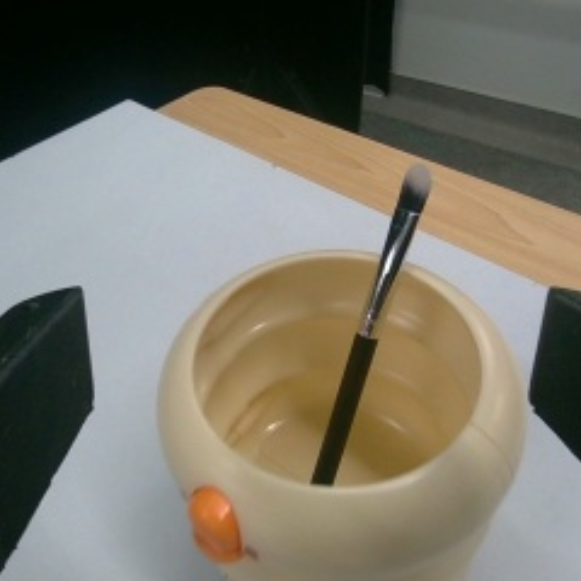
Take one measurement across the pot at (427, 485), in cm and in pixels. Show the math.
Actual size ≈ 9.5 cm
Opposite edges: (158, 415), (524, 415)
Size in pixels = 524 - 158 = 366 px
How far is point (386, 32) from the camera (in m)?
1.645
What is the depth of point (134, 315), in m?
0.302
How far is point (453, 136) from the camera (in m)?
1.576
